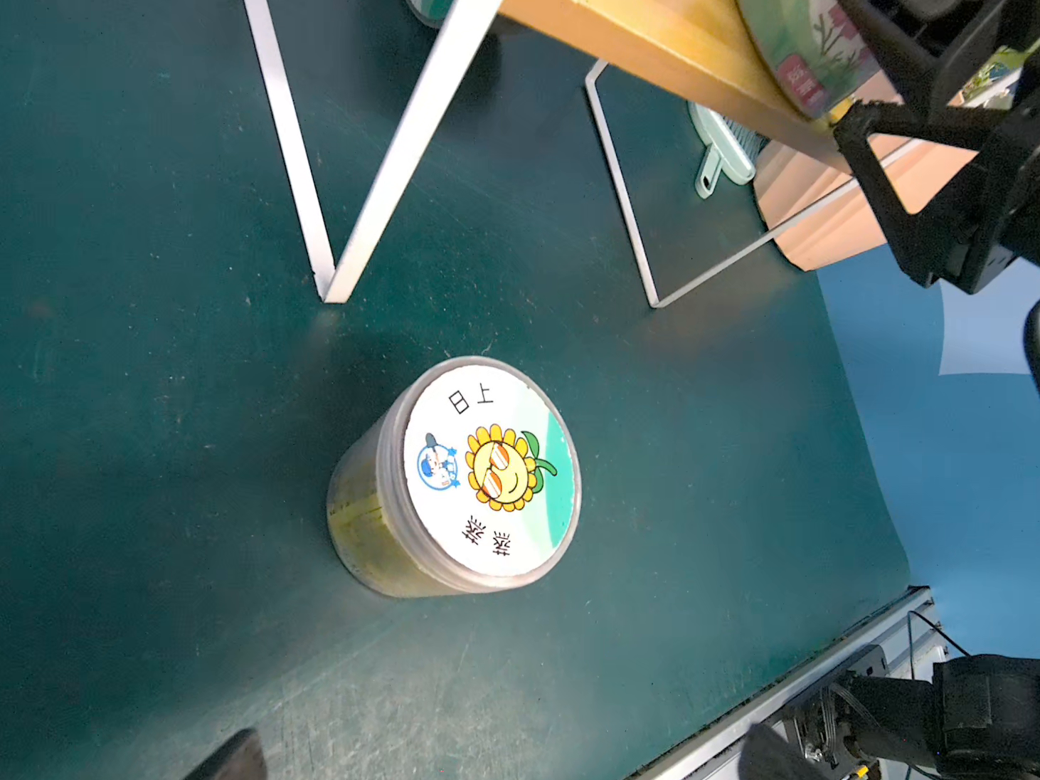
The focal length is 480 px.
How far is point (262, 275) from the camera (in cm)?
22.1
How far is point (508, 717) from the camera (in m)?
0.24
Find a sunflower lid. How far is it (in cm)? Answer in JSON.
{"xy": [491, 466], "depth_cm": 17.0}
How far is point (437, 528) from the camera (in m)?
0.15
